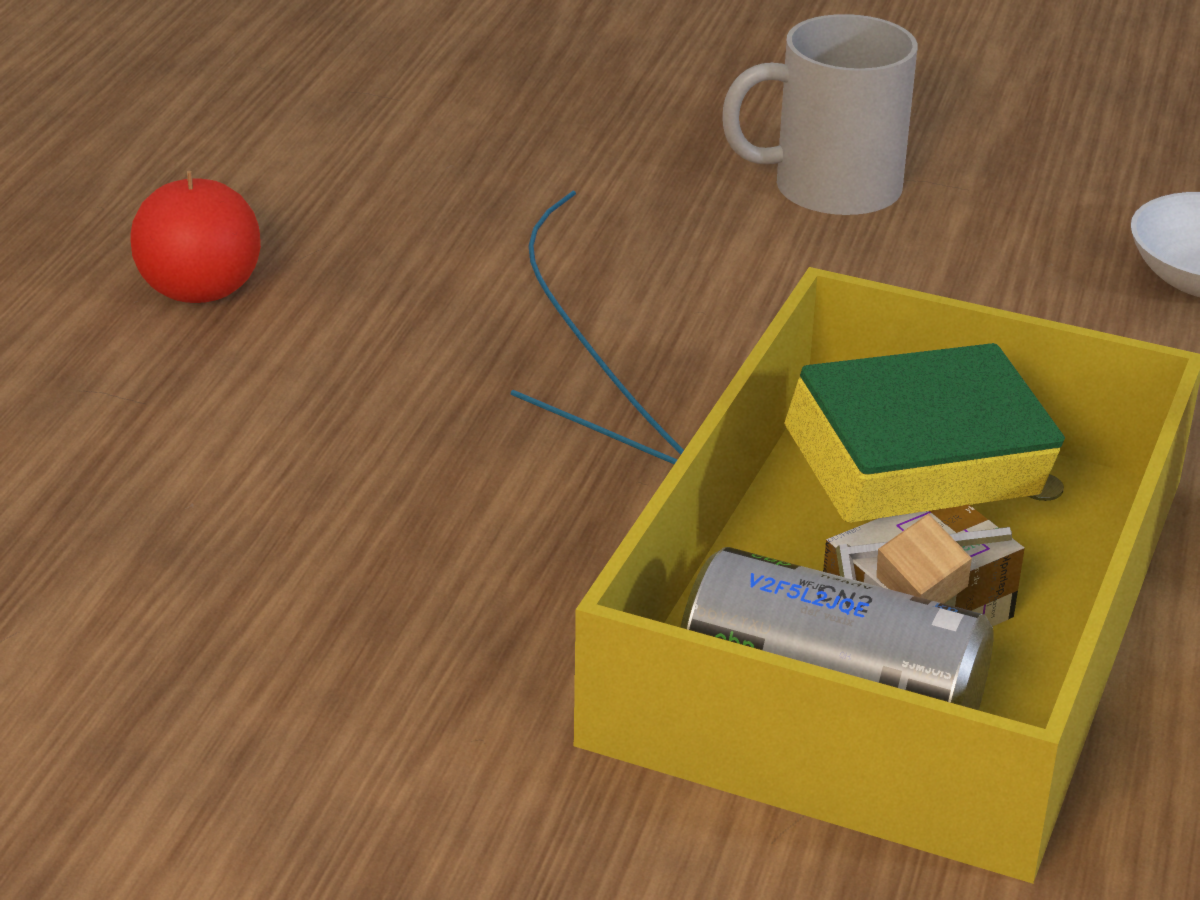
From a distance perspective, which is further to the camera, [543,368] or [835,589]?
[543,368]

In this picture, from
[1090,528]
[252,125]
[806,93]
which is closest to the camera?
[1090,528]

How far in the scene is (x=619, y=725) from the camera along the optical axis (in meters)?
0.966

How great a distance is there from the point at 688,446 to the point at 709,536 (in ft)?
0.217

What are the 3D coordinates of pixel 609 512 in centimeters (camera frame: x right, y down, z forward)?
(0.5, 3.0, 112.0)

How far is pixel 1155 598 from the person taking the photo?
1.073 m

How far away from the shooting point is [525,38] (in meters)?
1.555

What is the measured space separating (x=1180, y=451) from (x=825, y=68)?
0.338 metres

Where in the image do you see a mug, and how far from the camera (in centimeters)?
[836,113], 132.8 centimeters

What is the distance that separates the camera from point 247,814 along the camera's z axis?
37.24 inches

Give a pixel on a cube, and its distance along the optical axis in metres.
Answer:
[924,562], 0.980 metres

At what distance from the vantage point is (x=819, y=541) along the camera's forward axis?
1.099 m

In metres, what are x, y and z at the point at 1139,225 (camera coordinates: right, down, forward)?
(0.307, -0.128, 1.310)

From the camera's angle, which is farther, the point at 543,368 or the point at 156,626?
the point at 543,368

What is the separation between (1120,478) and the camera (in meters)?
1.145

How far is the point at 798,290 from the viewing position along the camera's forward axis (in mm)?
1148

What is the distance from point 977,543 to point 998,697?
6.8 cm

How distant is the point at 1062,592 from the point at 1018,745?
197mm

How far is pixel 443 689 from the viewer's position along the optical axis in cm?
101.2
